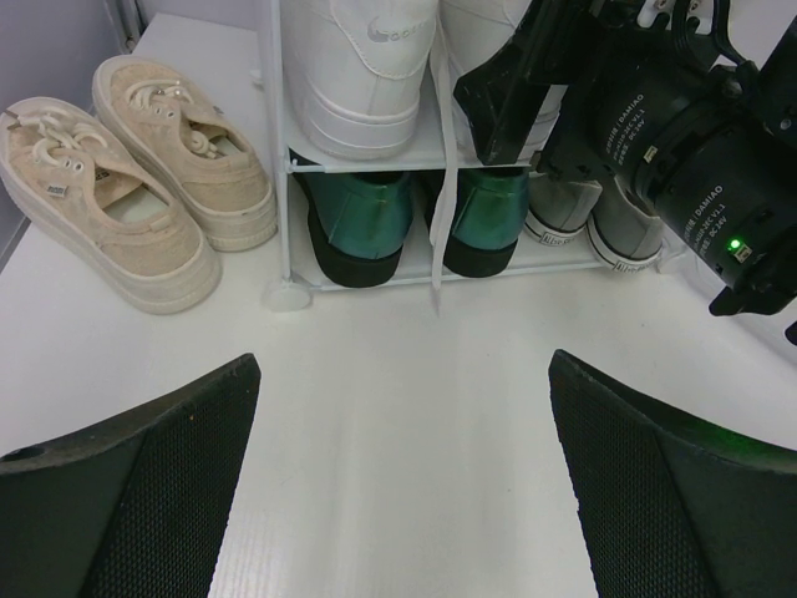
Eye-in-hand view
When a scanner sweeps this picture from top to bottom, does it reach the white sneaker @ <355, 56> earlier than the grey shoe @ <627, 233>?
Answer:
yes
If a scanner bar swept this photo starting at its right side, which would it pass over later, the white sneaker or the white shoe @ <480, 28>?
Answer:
the white sneaker
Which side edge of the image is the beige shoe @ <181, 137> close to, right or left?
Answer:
left
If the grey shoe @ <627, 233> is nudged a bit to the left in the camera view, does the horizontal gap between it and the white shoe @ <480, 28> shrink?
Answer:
yes
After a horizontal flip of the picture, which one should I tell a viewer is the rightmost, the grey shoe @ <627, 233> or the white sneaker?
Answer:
the white sneaker
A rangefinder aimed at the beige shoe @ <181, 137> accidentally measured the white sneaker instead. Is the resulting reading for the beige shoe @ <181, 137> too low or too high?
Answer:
too low
